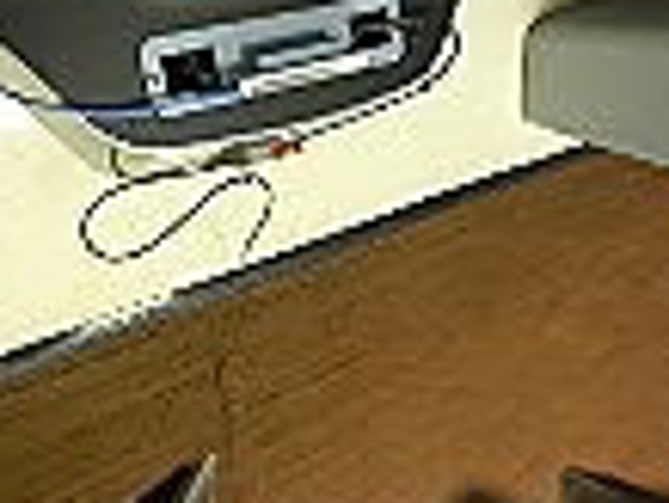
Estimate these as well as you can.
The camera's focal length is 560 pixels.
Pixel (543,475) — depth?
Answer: The range from the camera to pixel (543,475) is 1.78 metres.
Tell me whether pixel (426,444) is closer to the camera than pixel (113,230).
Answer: no
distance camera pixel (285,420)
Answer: From the lens, pixel (285,420) is about 1.08 metres away.
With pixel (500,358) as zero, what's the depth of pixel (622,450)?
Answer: The offset in depth of pixel (622,450) relative to pixel (500,358) is 0.66 metres.
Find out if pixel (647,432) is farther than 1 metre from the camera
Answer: yes
